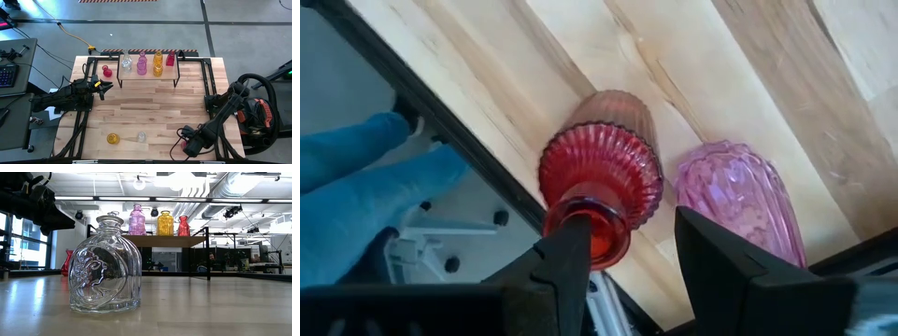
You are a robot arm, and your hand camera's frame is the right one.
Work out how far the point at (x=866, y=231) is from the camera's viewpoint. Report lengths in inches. I'd estimate 8.9in.
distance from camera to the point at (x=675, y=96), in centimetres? Depth: 20.3cm.
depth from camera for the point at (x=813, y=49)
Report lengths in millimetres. 183mm.
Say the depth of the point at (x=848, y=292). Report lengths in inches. The depth is 1.5in.
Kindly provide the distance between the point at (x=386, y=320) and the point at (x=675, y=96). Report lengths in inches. ~7.7in
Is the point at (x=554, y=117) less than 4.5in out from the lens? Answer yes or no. no
